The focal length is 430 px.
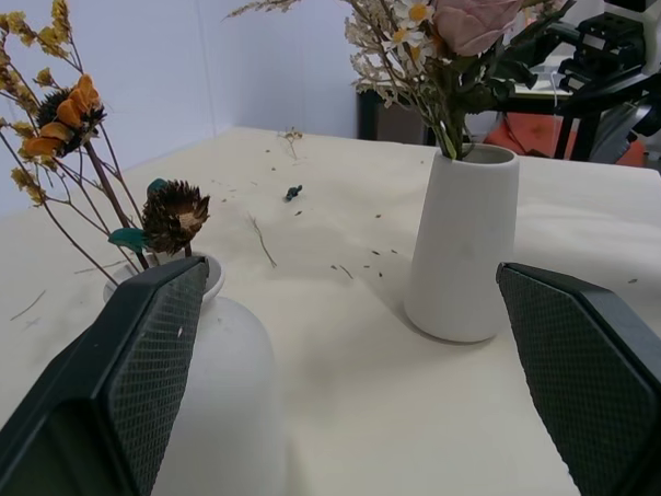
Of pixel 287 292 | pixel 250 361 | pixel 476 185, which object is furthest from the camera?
pixel 287 292

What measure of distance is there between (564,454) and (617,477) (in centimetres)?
1.3

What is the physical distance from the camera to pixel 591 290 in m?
0.076

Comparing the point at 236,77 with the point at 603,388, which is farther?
the point at 236,77

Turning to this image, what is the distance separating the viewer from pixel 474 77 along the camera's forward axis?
9.54 inches

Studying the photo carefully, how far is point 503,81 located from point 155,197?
0.654 feet

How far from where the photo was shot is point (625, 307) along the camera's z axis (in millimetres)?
72

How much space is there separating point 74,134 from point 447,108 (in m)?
0.195

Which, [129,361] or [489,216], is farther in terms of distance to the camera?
[489,216]

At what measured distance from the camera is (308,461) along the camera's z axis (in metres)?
0.237

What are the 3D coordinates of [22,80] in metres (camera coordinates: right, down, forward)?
(-0.133, -0.073, 0.183)

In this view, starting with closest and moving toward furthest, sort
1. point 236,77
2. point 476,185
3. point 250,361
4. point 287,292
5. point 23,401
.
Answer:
point 23,401
point 250,361
point 476,185
point 287,292
point 236,77

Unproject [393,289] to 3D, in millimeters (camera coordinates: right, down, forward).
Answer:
(55, 37, 385)

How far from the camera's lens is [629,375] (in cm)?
6.2

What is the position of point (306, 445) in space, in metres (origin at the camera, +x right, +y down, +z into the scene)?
(-0.014, 0.113, 0.246)

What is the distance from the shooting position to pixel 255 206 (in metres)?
0.558

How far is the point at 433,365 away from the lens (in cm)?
30.2

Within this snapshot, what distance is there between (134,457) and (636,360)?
75 mm

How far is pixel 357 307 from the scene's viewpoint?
365 mm

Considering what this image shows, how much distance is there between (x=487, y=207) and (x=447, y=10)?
0.119 m

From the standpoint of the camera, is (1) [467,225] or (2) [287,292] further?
(2) [287,292]

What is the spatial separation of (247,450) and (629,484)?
0.494ft

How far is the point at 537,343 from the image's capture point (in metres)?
0.086
